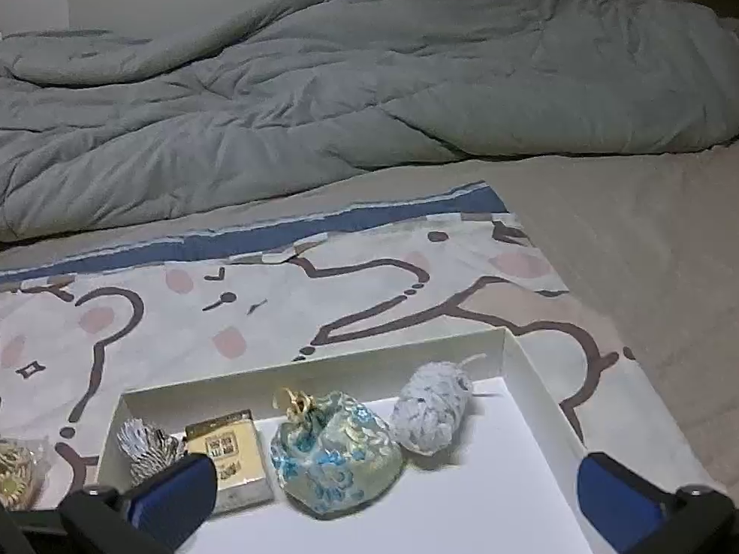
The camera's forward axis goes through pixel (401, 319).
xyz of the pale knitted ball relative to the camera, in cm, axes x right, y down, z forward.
(2.3, 6.1, 38.3)
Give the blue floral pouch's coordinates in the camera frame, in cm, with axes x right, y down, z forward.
(-4.5, 9.5, 35.8)
